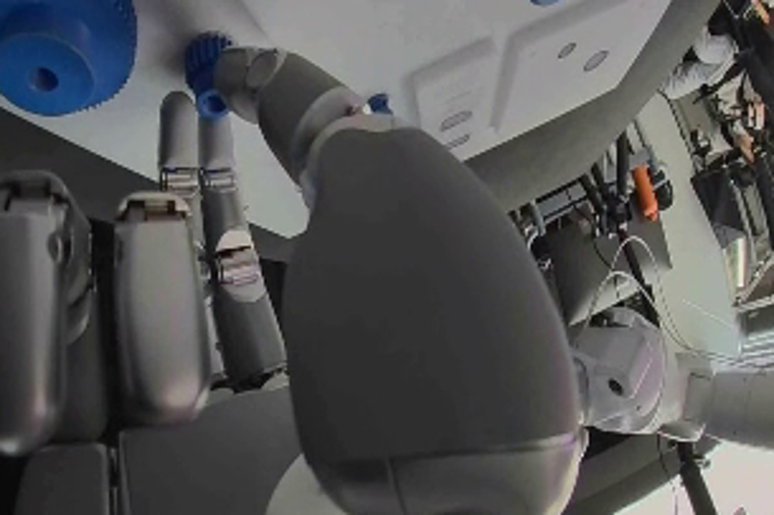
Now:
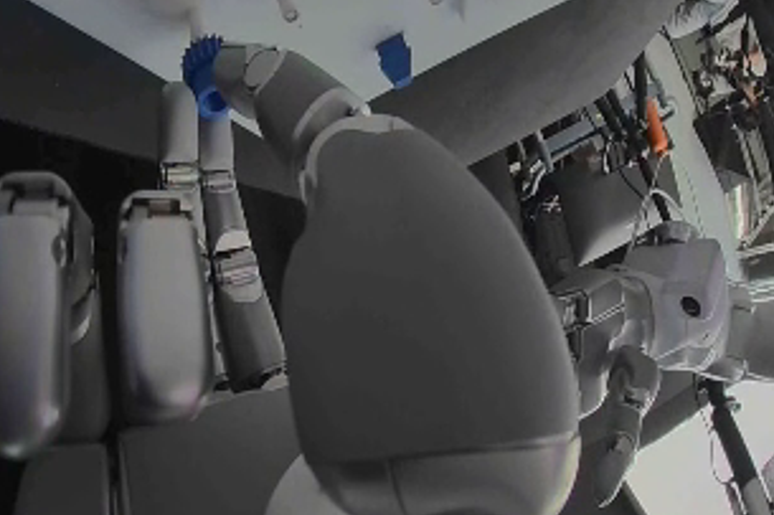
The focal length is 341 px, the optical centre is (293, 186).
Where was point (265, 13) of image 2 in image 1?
[281, 175]
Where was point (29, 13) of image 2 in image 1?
[126, 174]
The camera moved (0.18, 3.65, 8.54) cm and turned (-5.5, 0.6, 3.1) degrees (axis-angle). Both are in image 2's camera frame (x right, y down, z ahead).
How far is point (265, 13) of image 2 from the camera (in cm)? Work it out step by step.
Same point in image 1: (281, 175)
Lens distortion: too large to triangulate
Estimated depth ≈ 15.4 cm
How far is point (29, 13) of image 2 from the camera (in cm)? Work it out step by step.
Same point in image 1: (126, 174)
Lens distortion: too large to triangulate
Estimated depth ≈ 10.6 cm
